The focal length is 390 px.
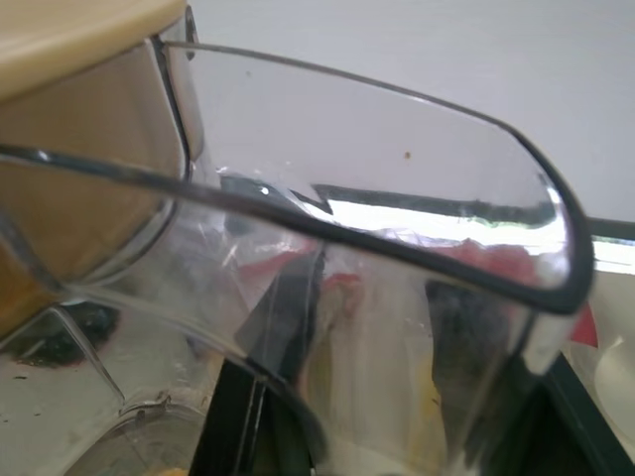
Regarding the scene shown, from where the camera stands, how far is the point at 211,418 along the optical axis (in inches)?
2.37

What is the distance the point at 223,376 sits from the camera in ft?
0.216

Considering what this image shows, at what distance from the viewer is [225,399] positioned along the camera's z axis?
62mm
